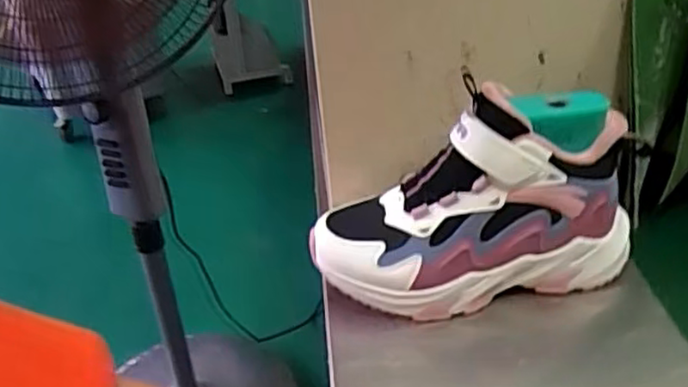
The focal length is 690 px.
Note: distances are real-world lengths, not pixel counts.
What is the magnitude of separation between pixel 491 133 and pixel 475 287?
10.9cm

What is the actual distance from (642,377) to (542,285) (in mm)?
89

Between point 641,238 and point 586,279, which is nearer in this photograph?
point 586,279

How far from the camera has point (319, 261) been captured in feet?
1.65

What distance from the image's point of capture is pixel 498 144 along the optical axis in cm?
45.5

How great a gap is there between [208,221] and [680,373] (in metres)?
1.62

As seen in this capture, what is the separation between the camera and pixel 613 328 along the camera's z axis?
1.576 ft

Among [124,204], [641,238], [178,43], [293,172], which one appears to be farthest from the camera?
[293,172]

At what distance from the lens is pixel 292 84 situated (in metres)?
2.59

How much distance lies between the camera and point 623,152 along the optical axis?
496 mm

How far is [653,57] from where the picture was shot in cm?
50.0

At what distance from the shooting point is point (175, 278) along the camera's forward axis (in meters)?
1.34

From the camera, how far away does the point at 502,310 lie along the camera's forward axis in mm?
505

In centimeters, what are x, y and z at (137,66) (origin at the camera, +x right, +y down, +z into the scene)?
(-26.8, -16.4, 89.4)

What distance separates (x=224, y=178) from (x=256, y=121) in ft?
0.78

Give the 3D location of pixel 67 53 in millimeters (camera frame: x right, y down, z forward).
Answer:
(-336, -170, 839)

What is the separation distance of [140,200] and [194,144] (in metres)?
1.05

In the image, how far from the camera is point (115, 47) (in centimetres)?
87.0

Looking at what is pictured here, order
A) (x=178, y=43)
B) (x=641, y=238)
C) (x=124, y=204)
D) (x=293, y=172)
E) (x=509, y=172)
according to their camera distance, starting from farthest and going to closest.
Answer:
(x=293, y=172)
(x=124, y=204)
(x=178, y=43)
(x=641, y=238)
(x=509, y=172)

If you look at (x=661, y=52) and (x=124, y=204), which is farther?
(x=124, y=204)

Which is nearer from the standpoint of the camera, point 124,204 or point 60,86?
point 60,86

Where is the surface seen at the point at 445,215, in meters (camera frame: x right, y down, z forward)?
(0.070, 0.015, 0.475)

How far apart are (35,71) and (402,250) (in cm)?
57.9
